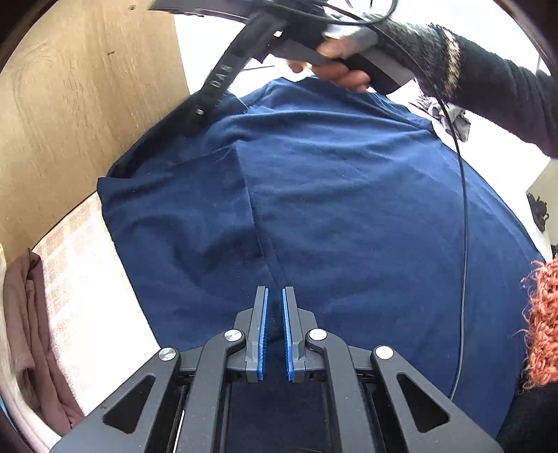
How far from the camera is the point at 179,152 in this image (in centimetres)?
20.2

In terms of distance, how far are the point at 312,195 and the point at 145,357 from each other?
7.08 inches

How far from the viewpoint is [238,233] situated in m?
0.153

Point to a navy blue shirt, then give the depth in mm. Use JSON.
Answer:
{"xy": [349, 209], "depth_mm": 175}

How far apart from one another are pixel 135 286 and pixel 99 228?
8.2cm

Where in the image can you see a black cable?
(464,244)

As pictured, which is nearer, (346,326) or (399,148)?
(346,326)

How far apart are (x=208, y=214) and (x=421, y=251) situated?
184 millimetres

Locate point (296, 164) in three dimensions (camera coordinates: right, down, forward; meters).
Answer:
(0.019, -0.068, 0.198)

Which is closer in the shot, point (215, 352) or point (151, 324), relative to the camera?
point (215, 352)

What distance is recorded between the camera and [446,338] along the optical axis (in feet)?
0.388

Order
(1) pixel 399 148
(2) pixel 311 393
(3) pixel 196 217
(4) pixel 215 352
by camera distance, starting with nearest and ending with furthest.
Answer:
(4) pixel 215 352 → (2) pixel 311 393 → (3) pixel 196 217 → (1) pixel 399 148

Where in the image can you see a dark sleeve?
[488, 87]

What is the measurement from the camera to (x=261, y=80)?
1.065 feet

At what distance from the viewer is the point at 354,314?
5.11 inches

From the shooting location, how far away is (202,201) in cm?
17.1

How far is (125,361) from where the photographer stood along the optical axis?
101mm

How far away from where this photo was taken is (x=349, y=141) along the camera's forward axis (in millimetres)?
227

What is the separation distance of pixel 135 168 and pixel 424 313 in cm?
30.7

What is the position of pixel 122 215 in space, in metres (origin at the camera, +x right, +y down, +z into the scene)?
(-0.140, -0.018, 0.158)
